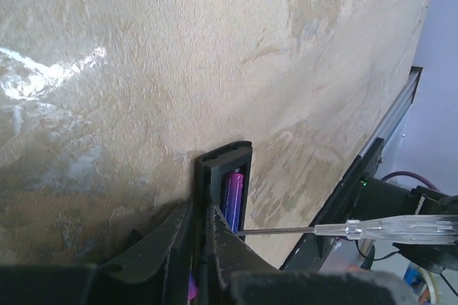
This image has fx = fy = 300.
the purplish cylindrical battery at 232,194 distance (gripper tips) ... 2.1 cm
